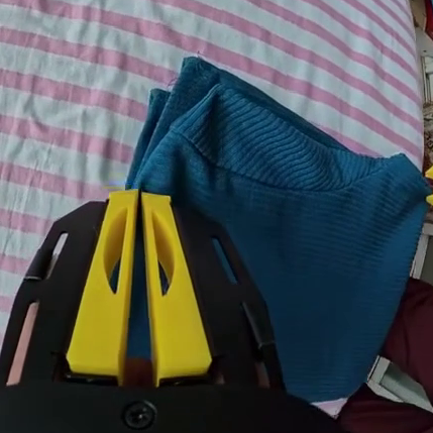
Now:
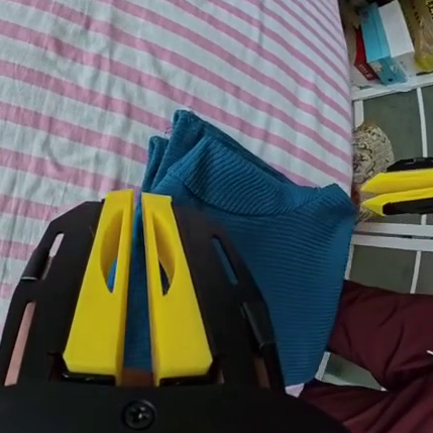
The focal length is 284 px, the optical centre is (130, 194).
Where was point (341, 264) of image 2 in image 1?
[406, 256]
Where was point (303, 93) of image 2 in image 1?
[355, 41]
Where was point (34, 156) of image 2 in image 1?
[17, 118]
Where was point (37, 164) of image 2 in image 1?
[20, 125]
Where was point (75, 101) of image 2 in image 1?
[60, 56]
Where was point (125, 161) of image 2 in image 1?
[119, 118]
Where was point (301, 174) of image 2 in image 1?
[357, 139]
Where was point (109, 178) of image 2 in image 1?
[99, 137]
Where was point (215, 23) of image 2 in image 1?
out of view
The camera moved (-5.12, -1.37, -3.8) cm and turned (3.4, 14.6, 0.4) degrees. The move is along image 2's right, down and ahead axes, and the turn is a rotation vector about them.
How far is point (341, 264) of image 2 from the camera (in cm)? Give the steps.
Match in image 1: (406, 256)
Lens distortion: too large to triangulate
Depth by eye: about 27.9 cm
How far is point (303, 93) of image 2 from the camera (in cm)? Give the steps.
Match in image 1: (355, 41)
Lens distortion: too large to triangulate
Depth by eye: about 29.8 cm
